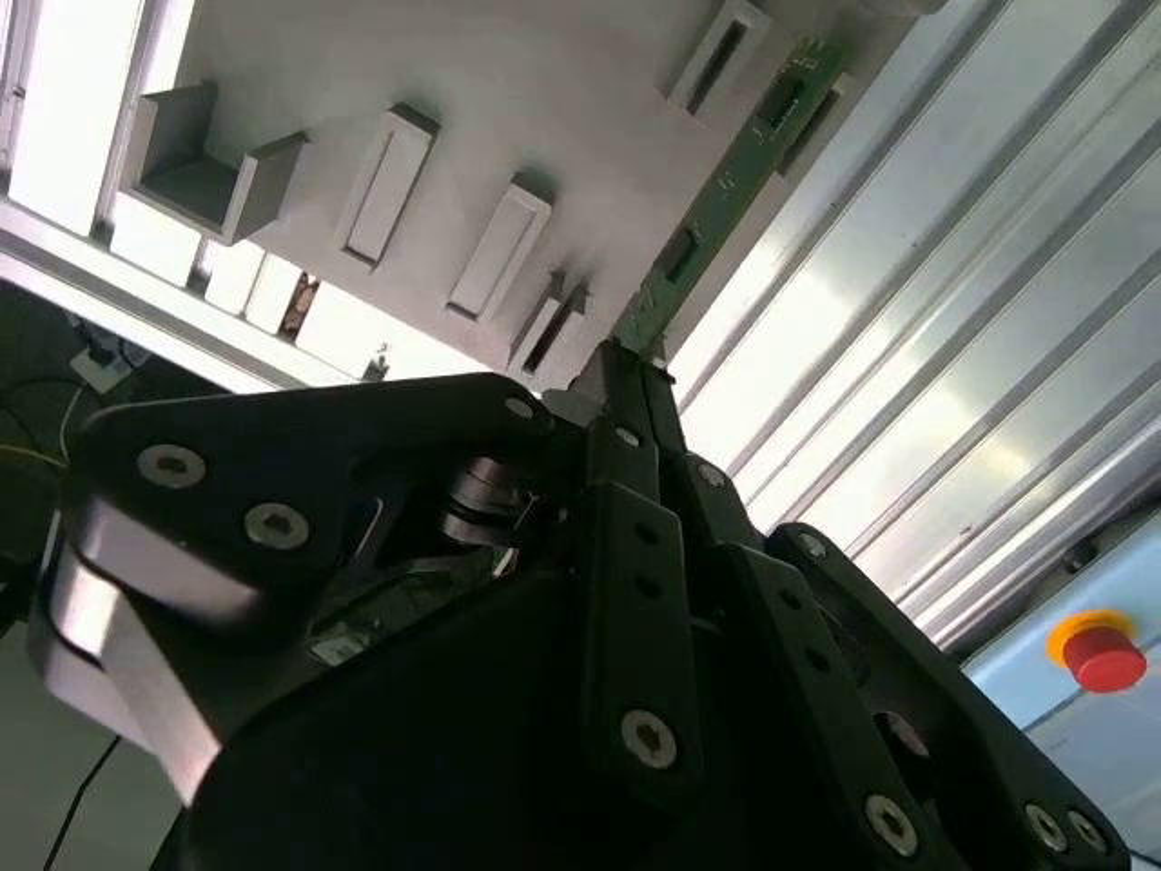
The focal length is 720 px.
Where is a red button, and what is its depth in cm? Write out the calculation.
Location: (1102, 657)
Edge pixels: (1078, 683), (1127, 639)
Apparent size = sqrt((1127 - 1078)^2 + (683 - 639)^2) = 66 px
Actual size ≈ 2.8 cm
Depth = focal length * actual size / apparent size = 720 * 2.8 / 66 = 30.5 cm
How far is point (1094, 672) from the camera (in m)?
0.314
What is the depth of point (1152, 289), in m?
0.280
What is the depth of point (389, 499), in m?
0.100
